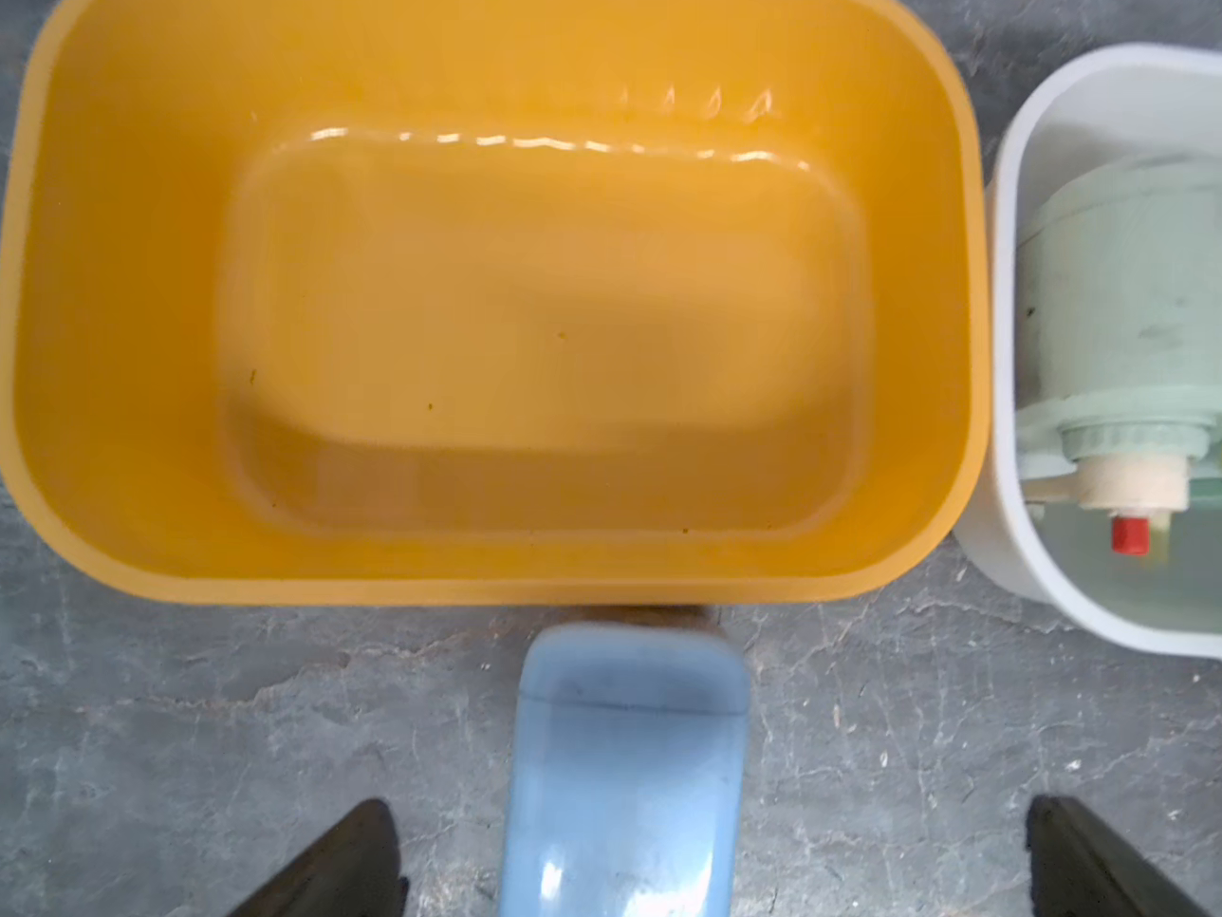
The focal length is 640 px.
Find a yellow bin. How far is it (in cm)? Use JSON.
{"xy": [491, 282], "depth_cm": 22.2}
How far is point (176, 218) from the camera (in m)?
0.191
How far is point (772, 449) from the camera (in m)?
0.225
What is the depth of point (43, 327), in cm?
15.3
